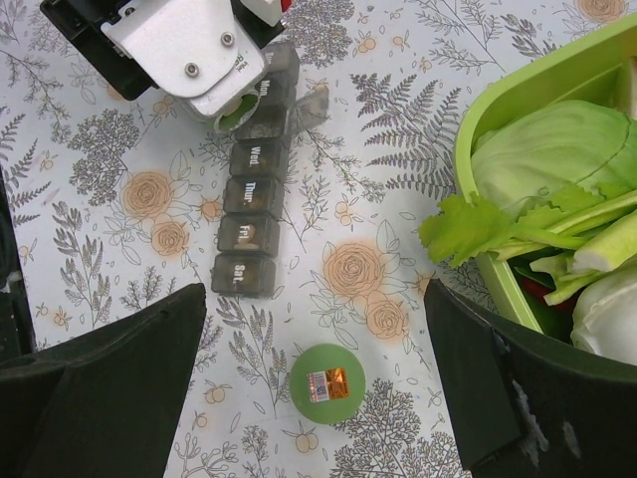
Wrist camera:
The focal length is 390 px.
Query: Note to self: check how much farther the surface at (x=95, y=91) is from the camera than the surface at (x=281, y=181). (in centimeters) Number only.
Result: 4.4
Query: Which one is deeper in the image, the surface at (x=581, y=425) or the surface at (x=83, y=176)?
Result: surface at (x=83, y=176)
Query: What's the range from the camera to the surface at (x=446, y=191)? (in centimeters) Number only.
Result: 29.5
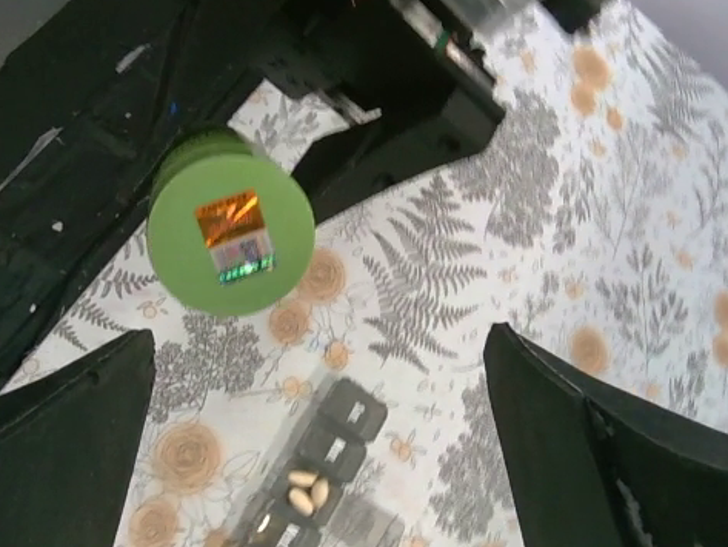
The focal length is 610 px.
Query: Note to self: check how much farther the surface at (x=182, y=524) is from the camera than the surface at (x=567, y=475). (in centimeters) Number only.
Result: 24.2
Query: Which one is deeper in the image, the surface at (x=470, y=472) or the surface at (x=707, y=275)?
Result: surface at (x=707, y=275)
Query: What's the range from the camera to the surface at (x=239, y=208)? (in centimeters) Number only.
Result: 17.3
